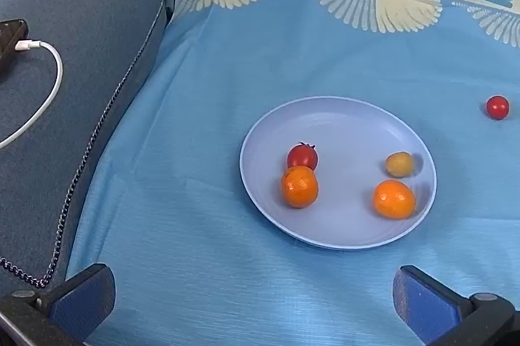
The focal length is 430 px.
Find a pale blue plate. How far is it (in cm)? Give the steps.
Pixel: (338, 121)
Edge pixels: (240, 173), (436, 173)
Size in pixels = 436 - 240 = 196 px
Actual size: about 19.6 cm
Depth = focal length * actual size / size in pixels = 430 * 19.6 / 196 = 43.0 cm
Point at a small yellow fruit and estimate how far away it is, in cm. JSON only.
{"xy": [399, 163], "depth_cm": 41.8}
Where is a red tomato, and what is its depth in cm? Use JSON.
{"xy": [303, 156], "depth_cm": 41.7}
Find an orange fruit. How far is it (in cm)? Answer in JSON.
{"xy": [300, 187], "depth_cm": 38.4}
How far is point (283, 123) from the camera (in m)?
0.462
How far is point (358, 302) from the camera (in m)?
0.336
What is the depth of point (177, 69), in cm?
52.2
